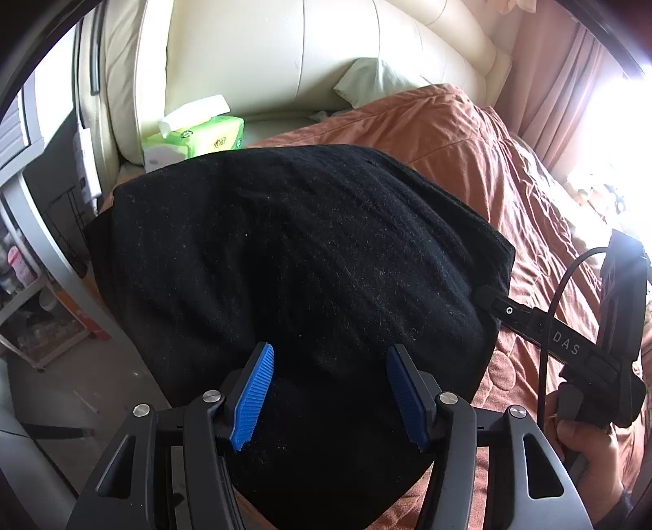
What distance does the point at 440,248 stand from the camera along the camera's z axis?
0.158 metres

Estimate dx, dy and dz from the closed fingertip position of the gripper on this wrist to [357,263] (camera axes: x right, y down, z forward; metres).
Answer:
(0.016, -0.045, 0.003)

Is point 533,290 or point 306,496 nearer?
point 306,496

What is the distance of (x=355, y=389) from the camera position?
0.110 metres

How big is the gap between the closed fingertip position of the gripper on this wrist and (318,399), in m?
0.030

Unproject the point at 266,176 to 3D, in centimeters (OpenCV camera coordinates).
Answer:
(-3.9, -6.8, 14.7)

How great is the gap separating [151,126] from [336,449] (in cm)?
41.5

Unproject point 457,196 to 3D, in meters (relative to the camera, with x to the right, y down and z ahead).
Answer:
(0.225, -0.149, 0.374)

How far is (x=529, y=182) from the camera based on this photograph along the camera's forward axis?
0.505 metres

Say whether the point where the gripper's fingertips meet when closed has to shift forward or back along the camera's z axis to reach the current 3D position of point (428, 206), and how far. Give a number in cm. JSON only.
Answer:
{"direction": "forward", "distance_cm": 4.2}

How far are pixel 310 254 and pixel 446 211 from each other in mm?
119

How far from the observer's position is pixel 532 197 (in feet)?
1.636

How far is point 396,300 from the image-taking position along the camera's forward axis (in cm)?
13.0

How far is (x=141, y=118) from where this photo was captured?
21.2 cm

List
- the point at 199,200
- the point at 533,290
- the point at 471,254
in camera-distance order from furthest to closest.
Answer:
the point at 533,290 → the point at 471,254 → the point at 199,200

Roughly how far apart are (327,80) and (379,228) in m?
0.461

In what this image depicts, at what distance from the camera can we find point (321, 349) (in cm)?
11.4

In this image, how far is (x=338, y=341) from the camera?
0.377 ft

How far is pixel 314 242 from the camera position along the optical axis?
0.130 m

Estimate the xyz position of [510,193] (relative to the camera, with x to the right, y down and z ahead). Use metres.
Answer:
(0.395, -0.193, 0.409)

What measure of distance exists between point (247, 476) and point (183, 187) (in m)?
0.163

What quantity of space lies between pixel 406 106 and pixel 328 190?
38.8cm

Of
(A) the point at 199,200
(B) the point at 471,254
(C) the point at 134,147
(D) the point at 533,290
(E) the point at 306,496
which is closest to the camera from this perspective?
(E) the point at 306,496

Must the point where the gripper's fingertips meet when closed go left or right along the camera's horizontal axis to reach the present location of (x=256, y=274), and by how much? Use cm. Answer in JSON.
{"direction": "left", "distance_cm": 3.6}

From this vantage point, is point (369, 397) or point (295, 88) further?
point (295, 88)

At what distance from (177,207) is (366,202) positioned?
11.7 centimetres

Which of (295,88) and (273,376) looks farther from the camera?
(295,88)
